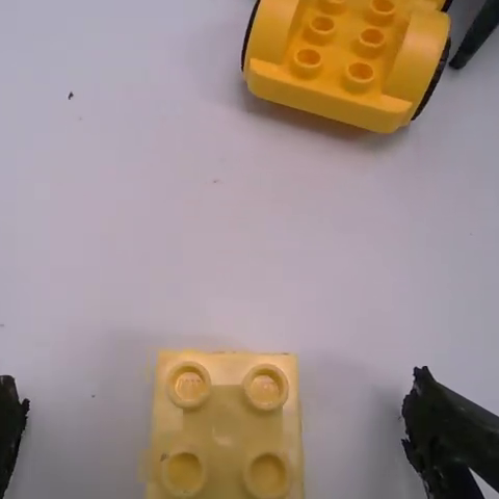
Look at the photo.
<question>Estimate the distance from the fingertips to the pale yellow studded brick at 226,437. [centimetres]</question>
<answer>1.1 centimetres</answer>
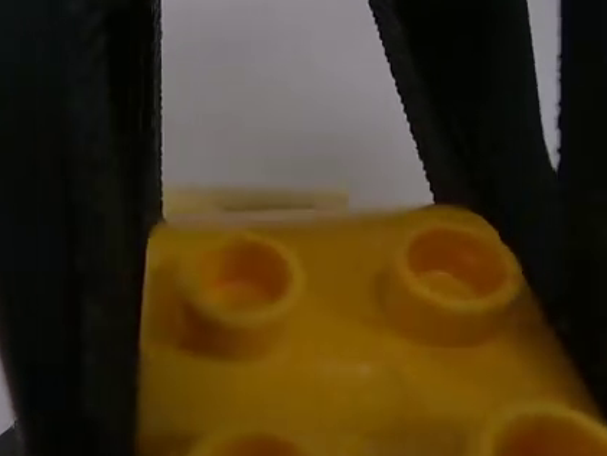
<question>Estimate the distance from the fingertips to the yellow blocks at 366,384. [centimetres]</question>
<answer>5.5 centimetres</answer>
